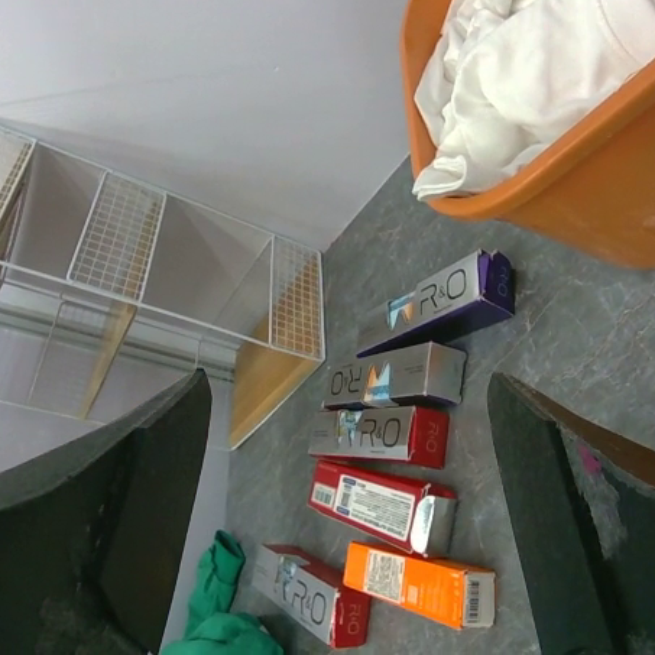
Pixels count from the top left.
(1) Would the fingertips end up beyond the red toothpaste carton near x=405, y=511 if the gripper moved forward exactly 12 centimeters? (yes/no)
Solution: yes
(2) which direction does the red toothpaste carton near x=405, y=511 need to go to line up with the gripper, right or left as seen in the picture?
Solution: left
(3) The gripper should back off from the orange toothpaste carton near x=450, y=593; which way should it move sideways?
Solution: left
